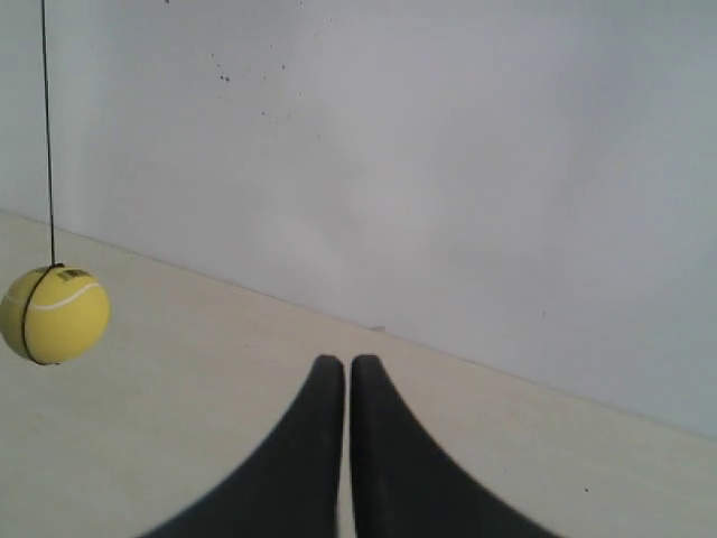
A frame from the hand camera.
How far is pixel [697, 383] from me, looking through this camera? Answer: Roughly 26.1 inches.
Which one is more distant from the lens: pixel [438, 519] or pixel [615, 267]? Answer: Pixel [615, 267].
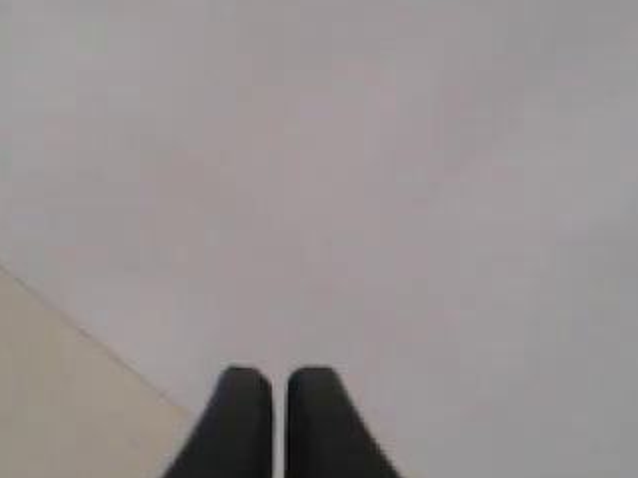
How far is pixel [389, 365] from me, looking through this camera? Answer: Roughly 26.1 inches.
Which one is more distant from the lens: pixel [317, 453] or pixel [501, 127]? Answer: Pixel [501, 127].
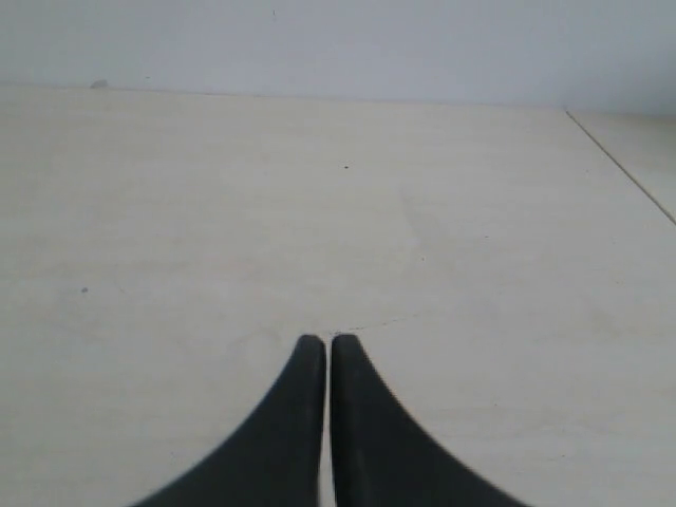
How far is pixel [211, 324] from me, looking through this camera? Answer: Roughly 13.7 inches.
Which one is more distant from the lens: pixel [471, 54] or pixel [346, 295]? Answer: Pixel [471, 54].
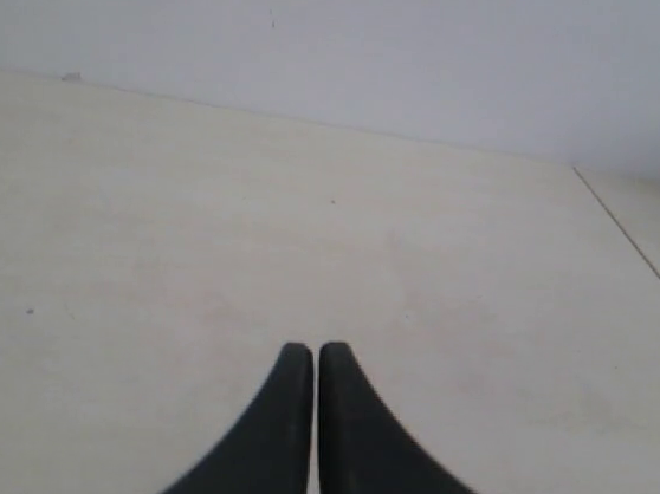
How far is pixel [221, 98] from me, looking through this camera? Answer: Roughly 26.2 inches.
Which one is more distant from the lens: pixel [221, 262] or pixel [240, 144]? Answer: Pixel [240, 144].
